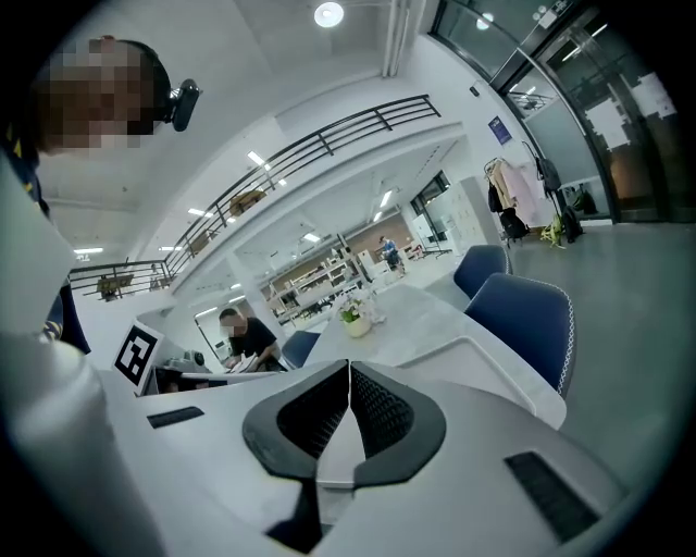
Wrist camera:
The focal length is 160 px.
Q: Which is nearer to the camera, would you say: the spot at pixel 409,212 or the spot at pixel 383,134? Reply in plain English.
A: The spot at pixel 383,134 is nearer.
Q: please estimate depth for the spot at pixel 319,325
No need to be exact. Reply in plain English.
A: It's 3.7 m away.
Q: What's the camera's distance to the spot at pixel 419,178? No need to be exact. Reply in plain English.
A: The spot at pixel 419,178 sits about 4.6 m away.
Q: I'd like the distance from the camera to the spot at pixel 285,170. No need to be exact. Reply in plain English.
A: 2.8 m, roughly.
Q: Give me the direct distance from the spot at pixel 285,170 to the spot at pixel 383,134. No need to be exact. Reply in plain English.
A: It comes to 2.0 m.
